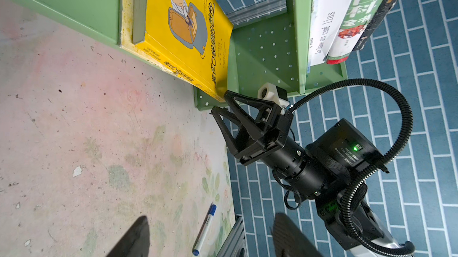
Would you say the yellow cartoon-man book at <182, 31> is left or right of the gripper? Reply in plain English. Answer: Measured against the claw, the yellow cartoon-man book at <182, 31> lies left.
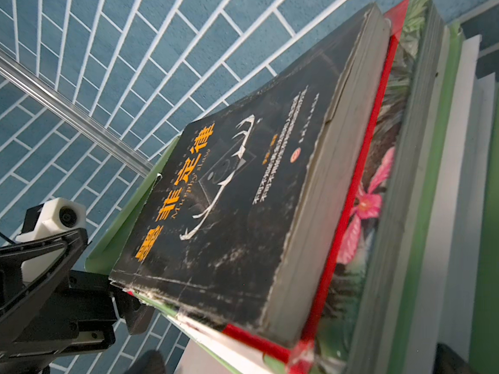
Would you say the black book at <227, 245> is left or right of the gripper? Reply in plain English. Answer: Measured against the claw, the black book at <227, 245> lies left.
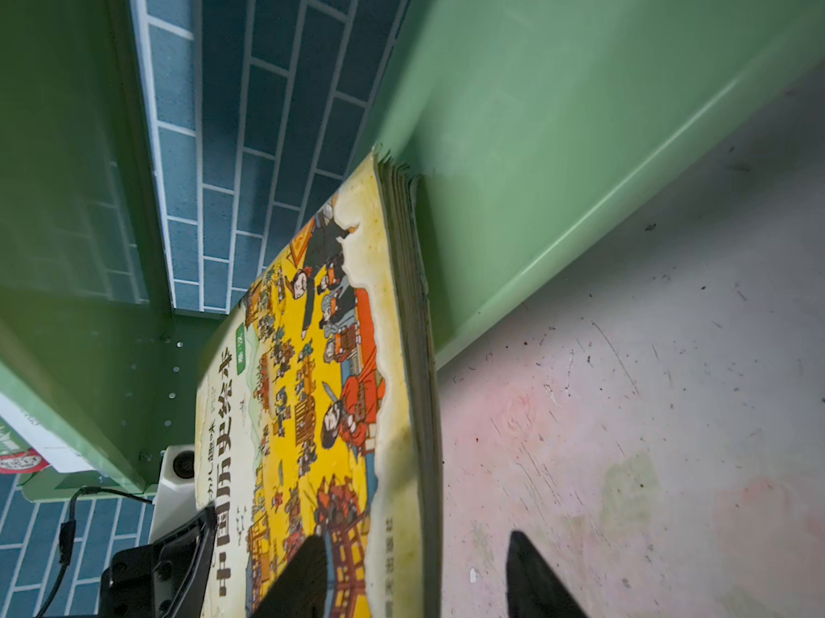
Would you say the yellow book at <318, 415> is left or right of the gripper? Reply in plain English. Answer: Measured against the claw, the yellow book at <318, 415> lies left.
